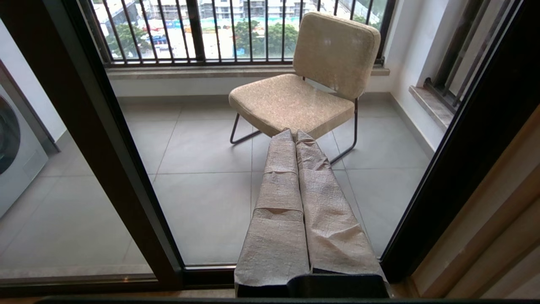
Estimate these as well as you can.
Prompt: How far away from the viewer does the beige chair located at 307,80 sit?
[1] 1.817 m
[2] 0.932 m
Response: 1

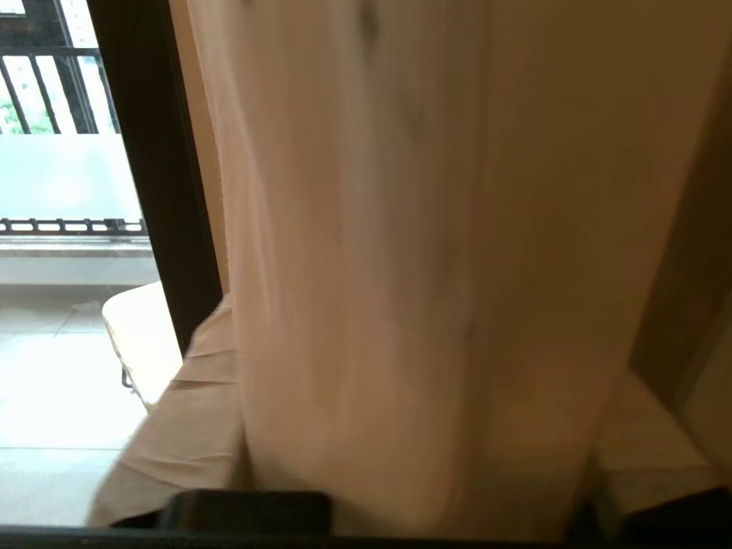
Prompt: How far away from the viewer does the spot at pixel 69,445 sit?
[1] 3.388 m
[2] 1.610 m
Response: 2

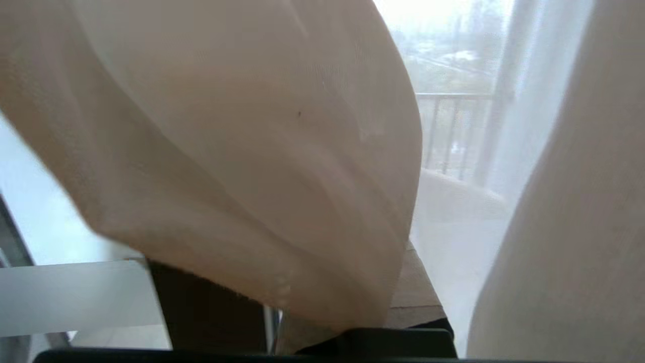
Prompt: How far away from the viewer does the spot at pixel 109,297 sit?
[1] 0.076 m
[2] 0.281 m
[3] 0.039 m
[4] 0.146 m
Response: 2

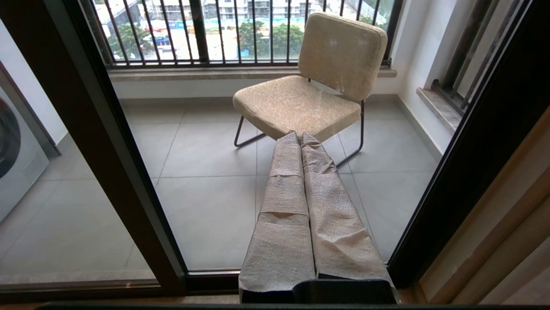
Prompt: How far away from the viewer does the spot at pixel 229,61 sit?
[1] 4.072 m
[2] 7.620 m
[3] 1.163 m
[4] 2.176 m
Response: 4

